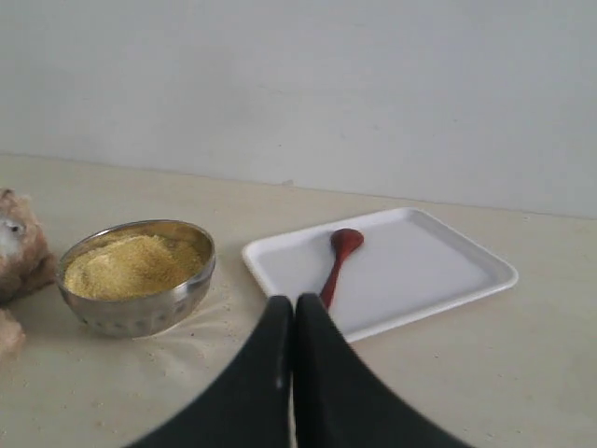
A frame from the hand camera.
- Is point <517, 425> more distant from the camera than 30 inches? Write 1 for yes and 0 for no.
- 0
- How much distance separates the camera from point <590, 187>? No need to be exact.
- About 24 inches.
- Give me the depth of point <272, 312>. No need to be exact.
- The camera is 4 inches from point <272, 312>.
